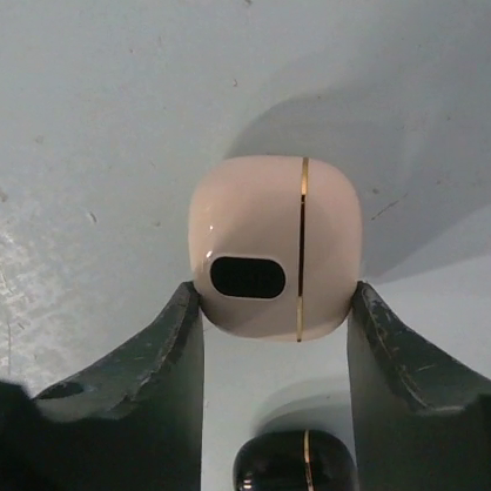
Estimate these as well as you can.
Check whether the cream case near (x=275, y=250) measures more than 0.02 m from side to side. Yes.
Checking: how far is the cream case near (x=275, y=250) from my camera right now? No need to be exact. 0.12 m.
